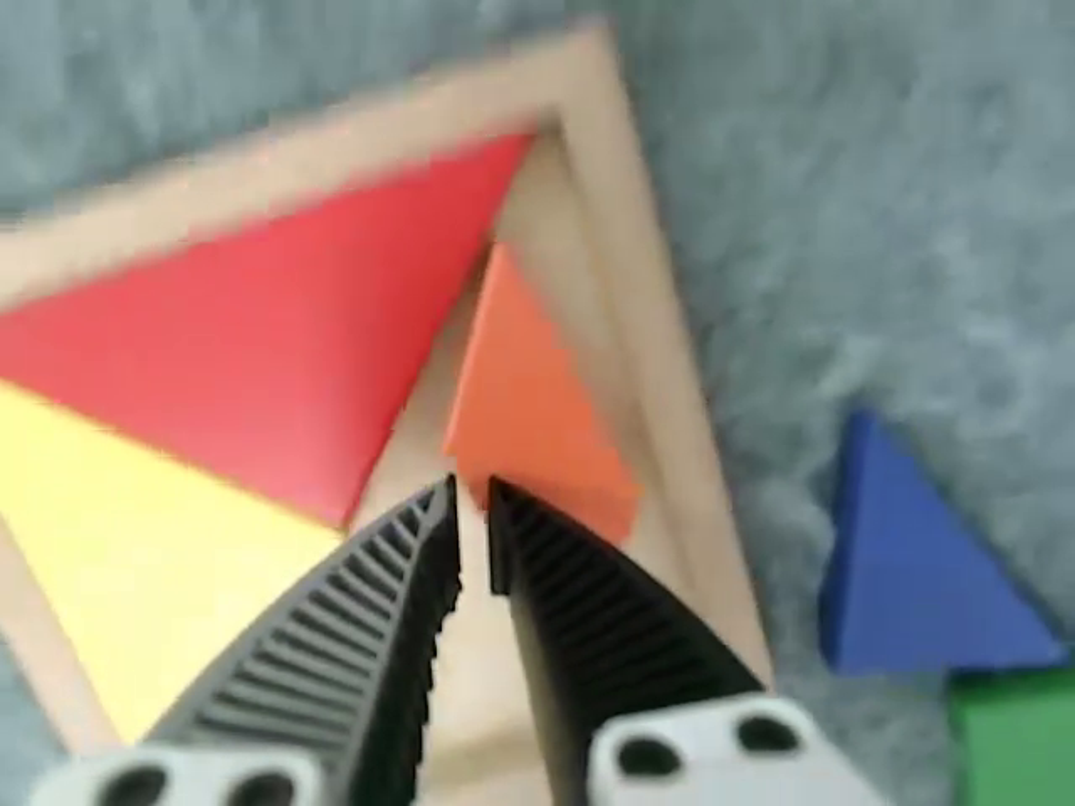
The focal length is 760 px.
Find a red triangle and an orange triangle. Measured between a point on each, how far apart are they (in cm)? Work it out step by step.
Red triangle: at (271, 345), depth ≈ 11.6 cm
Orange triangle: at (534, 412), depth ≈ 12.3 cm
Difference in the image plane ≈ 4.1 cm
Depth difference = 12.3 − 11.6 = 0.7 cm
Total distance = √(difference in the image plane² + depth difference²) = √(4.1² + 0.7²) = 4.2 cm
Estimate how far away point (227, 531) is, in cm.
12.3
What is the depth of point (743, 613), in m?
0.134
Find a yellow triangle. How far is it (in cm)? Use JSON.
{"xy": [153, 563], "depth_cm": 12.3}
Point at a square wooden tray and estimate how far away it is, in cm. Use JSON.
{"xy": [625, 252], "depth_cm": 11.8}
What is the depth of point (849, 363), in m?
0.133
